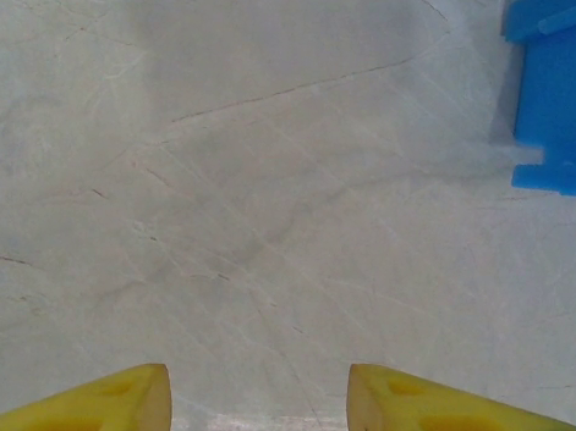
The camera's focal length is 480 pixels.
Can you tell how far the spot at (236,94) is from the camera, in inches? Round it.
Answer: 7
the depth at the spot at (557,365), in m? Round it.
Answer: 0.23
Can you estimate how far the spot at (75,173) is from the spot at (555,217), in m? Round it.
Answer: 0.20
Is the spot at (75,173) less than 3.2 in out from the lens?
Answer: No
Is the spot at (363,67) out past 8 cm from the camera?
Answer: Yes
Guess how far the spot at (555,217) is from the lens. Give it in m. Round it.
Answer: 0.22
